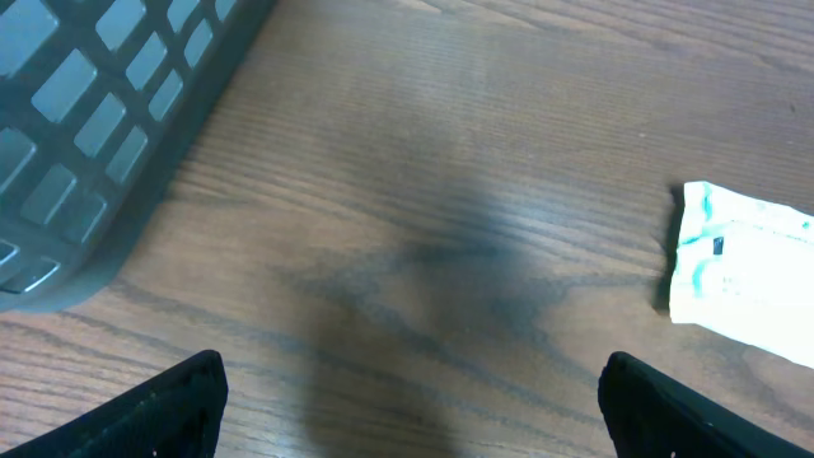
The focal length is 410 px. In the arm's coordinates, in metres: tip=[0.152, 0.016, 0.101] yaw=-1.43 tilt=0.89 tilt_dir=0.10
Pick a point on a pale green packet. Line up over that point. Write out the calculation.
Pale green packet: pixel (742, 285)
Where the gripper would land: (395, 399)
Gap right in the image ≈ 0.175 m
Gap up in the image ≈ 0.055 m
Image right, in the arm's axes = (cos(yaw), sin(yaw)) = (cos(-1.43), sin(-1.43)) = (0.140, -0.990)
Image up, in the arm's axes = (-sin(yaw), cos(yaw)) = (0.990, 0.140)
Move = gap right × image right + gap up × image up = 0.175 × (0.140, -0.990) + 0.055 × (0.990, 0.140) = (0.079, -0.166) m
New position = tip + move = (0.152, 0.016) + (0.079, -0.166) = (0.231, -0.150) m
Length of the move = √(0.079² + (-0.166)²) = 0.184 m
Lined up to begin with (within 0.02 m)? 0.184 ≥ 0.02, so no
